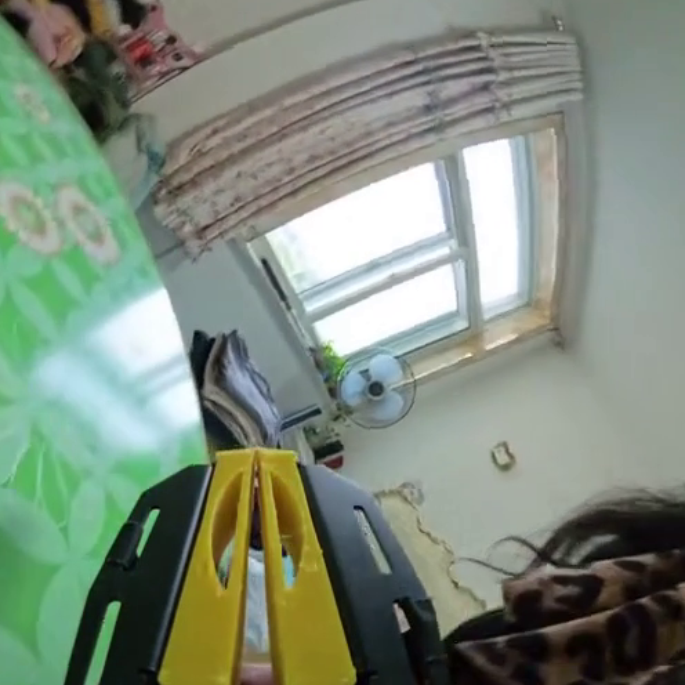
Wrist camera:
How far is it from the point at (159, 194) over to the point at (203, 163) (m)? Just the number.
0.25
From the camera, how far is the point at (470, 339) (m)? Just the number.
3.60
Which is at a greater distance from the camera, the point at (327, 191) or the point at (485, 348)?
point at (485, 348)
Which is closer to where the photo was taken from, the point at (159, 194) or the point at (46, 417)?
point at (46, 417)
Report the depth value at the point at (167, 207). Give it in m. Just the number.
1.70
